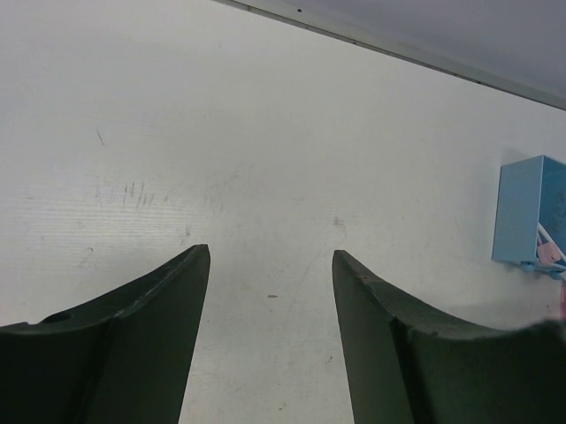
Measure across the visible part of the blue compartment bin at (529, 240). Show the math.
Actual size ≈ 17.7 cm
Edge pixels: (528, 270), (539, 157)
Size in the image = sqrt((539 - 528)^2 + (270 - 157)^2) = 114 px
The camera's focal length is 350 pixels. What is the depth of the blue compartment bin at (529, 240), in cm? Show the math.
Distance = focal length * actual size / size in the image = 350 * 17.7 / 114 = 54.3 cm
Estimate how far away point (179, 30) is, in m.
0.40
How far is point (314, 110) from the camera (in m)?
0.46
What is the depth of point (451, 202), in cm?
54.1
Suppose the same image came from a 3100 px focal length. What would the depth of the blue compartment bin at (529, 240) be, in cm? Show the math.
Distance = focal length * actual size / size in the image = 3100 * 17.7 / 114 = 481.3 cm
